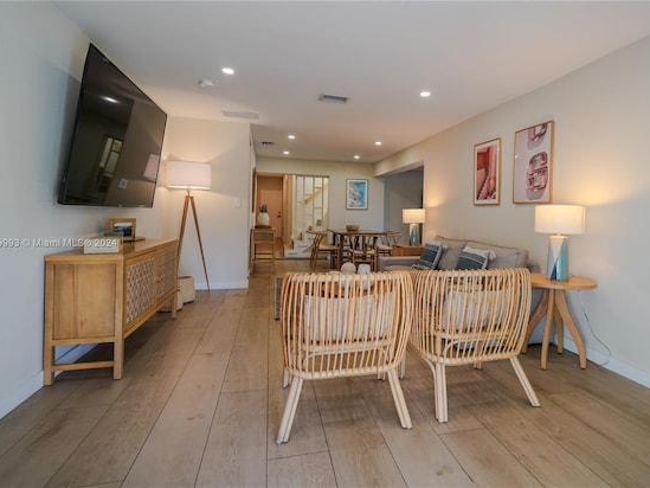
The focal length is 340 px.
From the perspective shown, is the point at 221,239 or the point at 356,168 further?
the point at 356,168

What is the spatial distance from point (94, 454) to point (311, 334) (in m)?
1.06

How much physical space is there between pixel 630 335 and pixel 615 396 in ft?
1.69

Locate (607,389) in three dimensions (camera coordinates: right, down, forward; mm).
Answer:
(1819, 930, 2092)

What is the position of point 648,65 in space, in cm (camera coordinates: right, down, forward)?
(216, -119, 216)

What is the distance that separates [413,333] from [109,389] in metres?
1.85

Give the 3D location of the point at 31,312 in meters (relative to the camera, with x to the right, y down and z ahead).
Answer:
(-1.67, 0.39, 2.05)

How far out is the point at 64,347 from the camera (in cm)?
241

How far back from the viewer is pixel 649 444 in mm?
1534

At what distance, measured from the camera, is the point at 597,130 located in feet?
8.21

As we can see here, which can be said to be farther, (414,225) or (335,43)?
(414,225)

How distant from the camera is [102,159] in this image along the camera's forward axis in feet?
7.98

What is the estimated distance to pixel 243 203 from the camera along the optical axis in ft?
16.0

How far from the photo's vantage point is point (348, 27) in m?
2.24

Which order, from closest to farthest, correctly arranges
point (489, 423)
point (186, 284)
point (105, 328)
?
1. point (489, 423)
2. point (105, 328)
3. point (186, 284)

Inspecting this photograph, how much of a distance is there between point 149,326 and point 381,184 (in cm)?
604

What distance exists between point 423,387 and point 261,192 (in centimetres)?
922

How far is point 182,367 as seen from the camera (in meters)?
2.43

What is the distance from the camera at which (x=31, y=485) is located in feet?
4.45

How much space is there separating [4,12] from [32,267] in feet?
4.25

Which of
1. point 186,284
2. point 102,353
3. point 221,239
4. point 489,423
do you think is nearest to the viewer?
point 489,423

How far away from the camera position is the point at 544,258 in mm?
3019

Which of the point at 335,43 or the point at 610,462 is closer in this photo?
the point at 610,462
